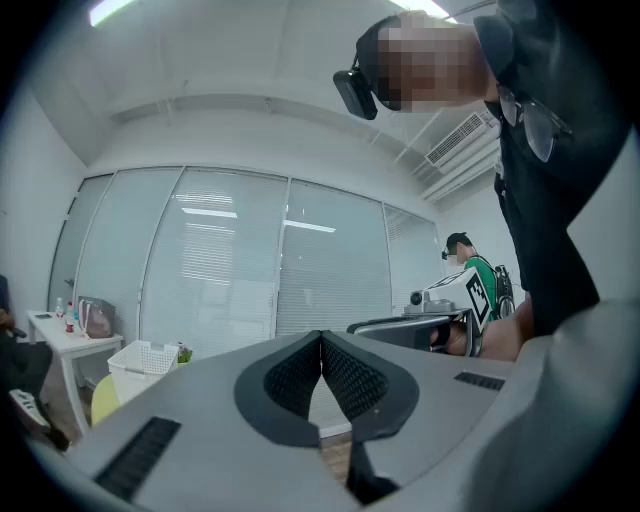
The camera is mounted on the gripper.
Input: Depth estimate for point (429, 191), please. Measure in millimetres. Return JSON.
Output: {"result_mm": 1881}
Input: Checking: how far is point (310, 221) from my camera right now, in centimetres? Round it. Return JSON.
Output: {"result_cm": 131}
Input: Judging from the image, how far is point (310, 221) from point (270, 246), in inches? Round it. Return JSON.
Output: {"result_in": 16}
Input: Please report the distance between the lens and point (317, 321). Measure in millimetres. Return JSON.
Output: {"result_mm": 1107}
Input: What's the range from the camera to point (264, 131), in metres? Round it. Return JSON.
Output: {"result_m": 1.44}
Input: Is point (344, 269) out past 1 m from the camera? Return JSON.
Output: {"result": true}
